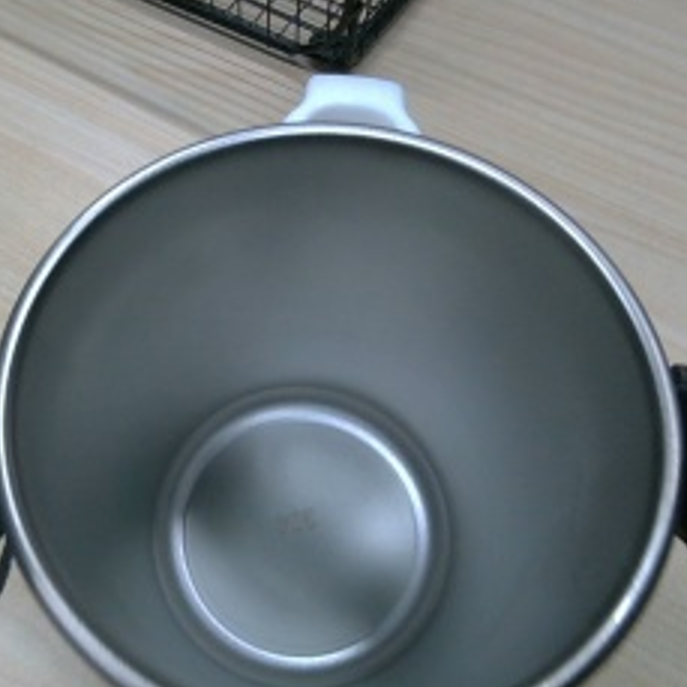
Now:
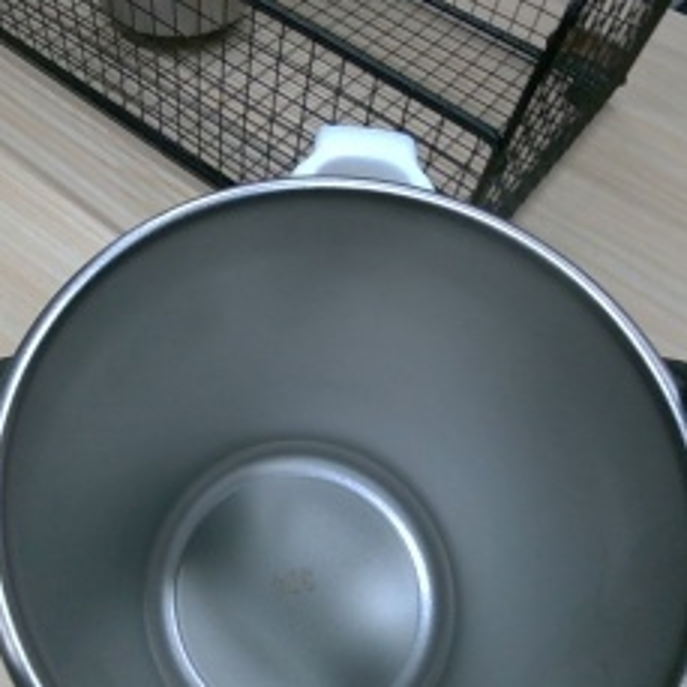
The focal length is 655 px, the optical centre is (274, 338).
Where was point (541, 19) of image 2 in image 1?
out of view
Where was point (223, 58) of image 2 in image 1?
out of view
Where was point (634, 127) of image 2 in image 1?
out of view
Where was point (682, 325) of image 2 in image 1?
[630, 56]
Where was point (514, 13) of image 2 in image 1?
out of view
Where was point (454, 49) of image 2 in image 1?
out of view
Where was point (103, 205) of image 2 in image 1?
out of view
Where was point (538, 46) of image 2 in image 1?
out of view
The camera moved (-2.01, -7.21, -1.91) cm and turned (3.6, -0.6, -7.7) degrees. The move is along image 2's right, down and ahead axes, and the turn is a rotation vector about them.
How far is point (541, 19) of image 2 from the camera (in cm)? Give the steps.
Match in image 1: out of view, so can't triangulate
Estimated depth ≈ 40.6 cm
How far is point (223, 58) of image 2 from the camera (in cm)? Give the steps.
Match in image 1: out of view, so can't triangulate
Estimated depth ≈ 35.3 cm
